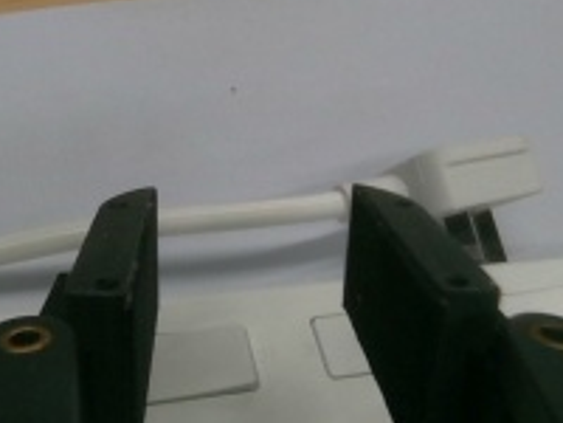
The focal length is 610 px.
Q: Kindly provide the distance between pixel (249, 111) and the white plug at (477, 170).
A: Approximately 7.8 centimetres
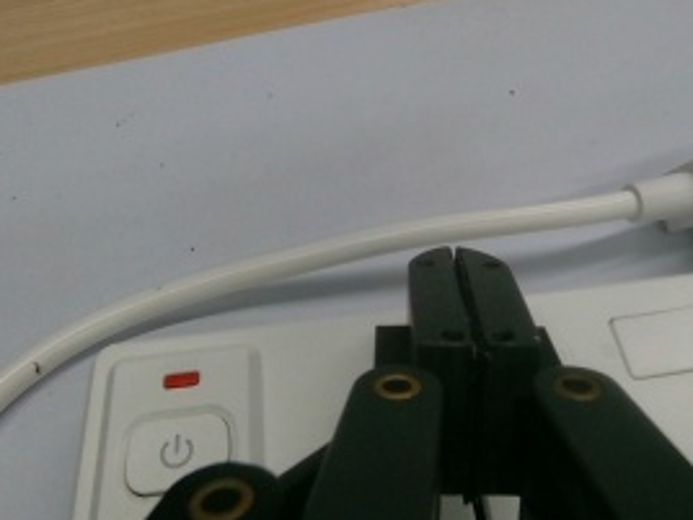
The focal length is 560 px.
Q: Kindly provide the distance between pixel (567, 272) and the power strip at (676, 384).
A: Approximately 5.0 centimetres
